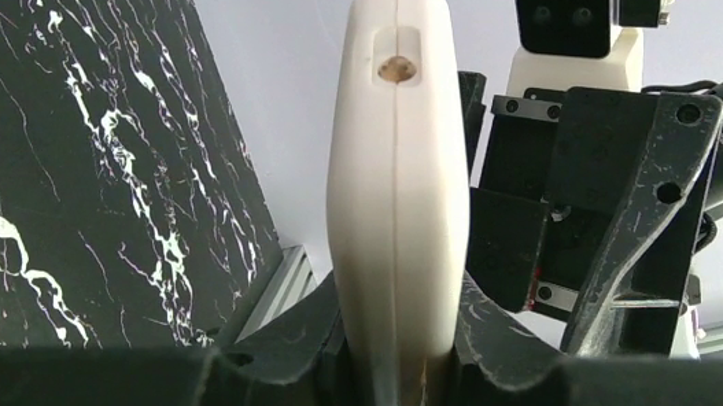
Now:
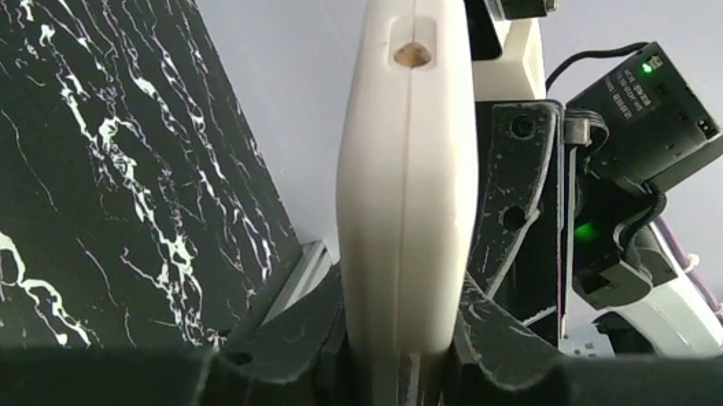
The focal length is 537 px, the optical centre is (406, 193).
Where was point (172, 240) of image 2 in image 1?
[166, 238]
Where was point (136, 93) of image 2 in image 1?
[136, 87]
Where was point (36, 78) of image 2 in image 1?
[44, 65]
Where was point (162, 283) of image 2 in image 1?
[156, 280]
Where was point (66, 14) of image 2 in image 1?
[73, 2]
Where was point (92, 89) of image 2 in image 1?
[96, 80]
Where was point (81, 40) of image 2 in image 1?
[87, 29]
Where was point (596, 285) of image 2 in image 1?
moved
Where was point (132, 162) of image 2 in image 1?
[131, 156]
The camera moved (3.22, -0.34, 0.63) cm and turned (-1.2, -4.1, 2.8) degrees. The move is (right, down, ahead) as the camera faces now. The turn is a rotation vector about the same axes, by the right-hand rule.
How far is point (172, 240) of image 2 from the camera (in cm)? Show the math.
In image 1: (166, 238)
Lens distortion: small
Without the rotation = (166, 238) rotated by (1.2, 4.1, -2.8) degrees = (213, 236)
Parallax in x = 213 - 172 = 41 px
Pixels from centre = 213 - 406 = -193 px
Depth = (focal length * move right - pixels from centre * move ahead) / parallax = (537 * 3.22 - (-193) * 0.63) / 41 = (1729.14 - (-121.59)) / 41 = 1850.73 / 41 = 45.1 cm
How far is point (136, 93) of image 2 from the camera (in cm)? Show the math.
In image 1: (136, 87)
Lens distortion: small
Without the rotation = (136, 87) rotated by (1.2, 4.1, -2.8) degrees = (177, 91)
Parallax in x = 177 - 136 = 41 px
Pixels from centre = 177 - 406 = -229 px
Depth = (focal length * move right - pixels from centre * move ahead) / parallax = (537 * 3.22 - (-229) * 0.63) / 41 = (1729.14 - (-144.27)) / 41 = 1873.41 / 41 = 45.7 cm
